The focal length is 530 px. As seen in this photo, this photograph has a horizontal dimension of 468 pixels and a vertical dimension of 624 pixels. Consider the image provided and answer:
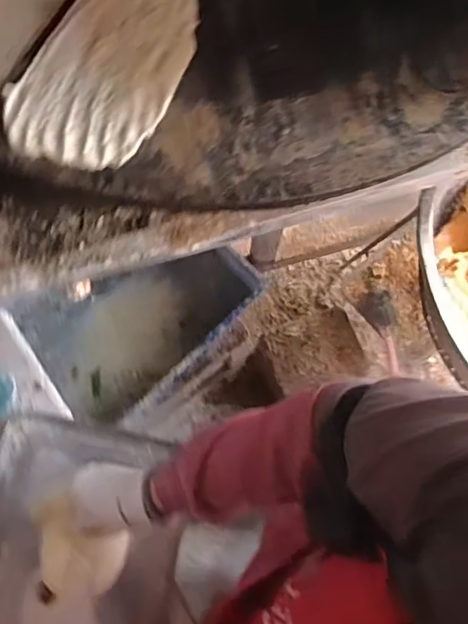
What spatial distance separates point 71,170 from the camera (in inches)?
22.23

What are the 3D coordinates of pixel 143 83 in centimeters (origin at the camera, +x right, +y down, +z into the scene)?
(-9.9, -25.0, 57.6)

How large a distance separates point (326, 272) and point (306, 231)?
5.31 inches

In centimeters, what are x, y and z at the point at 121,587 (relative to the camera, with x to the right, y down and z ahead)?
(-12.7, 31.2, 61.3)

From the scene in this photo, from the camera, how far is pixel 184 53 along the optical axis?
0.582 meters

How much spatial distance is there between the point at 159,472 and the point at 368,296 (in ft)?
2.782

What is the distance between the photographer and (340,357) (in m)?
1.265

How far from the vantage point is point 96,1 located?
57.2 cm

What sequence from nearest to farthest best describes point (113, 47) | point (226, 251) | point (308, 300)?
point (113, 47) < point (226, 251) < point (308, 300)

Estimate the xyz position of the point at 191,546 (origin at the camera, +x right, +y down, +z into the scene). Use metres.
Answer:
(-0.102, 0.570, 1.311)

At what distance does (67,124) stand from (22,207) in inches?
4.86

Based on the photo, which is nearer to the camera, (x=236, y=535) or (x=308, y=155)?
(x=308, y=155)

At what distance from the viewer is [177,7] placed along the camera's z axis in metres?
0.581

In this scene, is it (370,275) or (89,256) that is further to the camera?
(370,275)

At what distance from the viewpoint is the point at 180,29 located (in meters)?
0.581

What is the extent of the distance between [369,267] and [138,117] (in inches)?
33.12

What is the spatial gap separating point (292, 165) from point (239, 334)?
0.453 metres

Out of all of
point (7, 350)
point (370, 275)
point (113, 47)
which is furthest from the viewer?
point (370, 275)

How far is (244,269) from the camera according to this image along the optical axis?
3.108 ft

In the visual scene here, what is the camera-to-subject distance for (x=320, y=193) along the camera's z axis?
0.591 metres

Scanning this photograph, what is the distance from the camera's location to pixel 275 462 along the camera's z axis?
41.4 centimetres

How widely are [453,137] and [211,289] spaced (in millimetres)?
533
